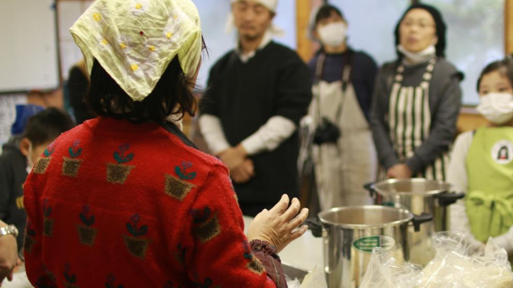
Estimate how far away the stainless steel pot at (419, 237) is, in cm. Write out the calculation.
Opposite edges: (370, 194), (464, 194)
Actual size ≈ 29.3 cm
Size in the image = 464 - 370 = 94 px
Focal length ≈ 610 px
Depth = focal length × actual size / size in the image = 610 × 29.3 / 94 = 190.1 cm
